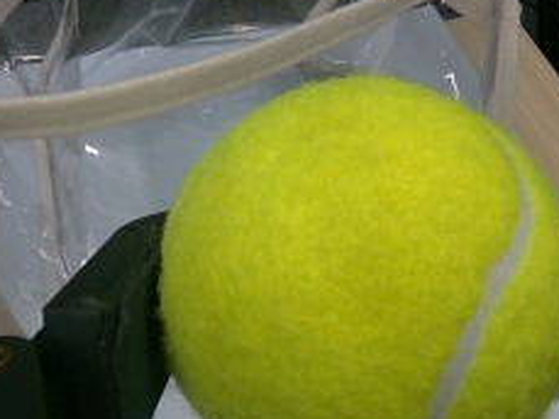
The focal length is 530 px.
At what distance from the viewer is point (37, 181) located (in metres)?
0.353

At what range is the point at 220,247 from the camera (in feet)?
0.181

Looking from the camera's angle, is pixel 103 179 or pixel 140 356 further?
pixel 103 179

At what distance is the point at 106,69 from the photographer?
39.6cm

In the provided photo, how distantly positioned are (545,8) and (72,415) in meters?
1.536

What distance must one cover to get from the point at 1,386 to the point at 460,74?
1.451ft

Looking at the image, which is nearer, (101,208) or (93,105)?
(93,105)

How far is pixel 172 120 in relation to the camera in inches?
15.37

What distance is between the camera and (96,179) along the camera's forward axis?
0.361 meters

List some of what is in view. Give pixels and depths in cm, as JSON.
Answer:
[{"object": "held tennis ball", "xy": [367, 291], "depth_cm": 4.8}]

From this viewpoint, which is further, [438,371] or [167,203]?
[167,203]

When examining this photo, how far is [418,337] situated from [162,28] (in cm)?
32.1

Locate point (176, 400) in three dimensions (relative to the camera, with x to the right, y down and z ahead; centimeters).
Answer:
(-5.5, 10.4, 28.9)

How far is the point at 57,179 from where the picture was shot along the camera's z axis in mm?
356

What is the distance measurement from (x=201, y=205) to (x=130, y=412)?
29 mm

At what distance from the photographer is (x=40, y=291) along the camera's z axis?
31.7 centimetres

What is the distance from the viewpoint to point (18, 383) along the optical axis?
5.9 centimetres

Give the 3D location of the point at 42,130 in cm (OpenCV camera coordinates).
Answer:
(-5.3, -1.8, 12.1)
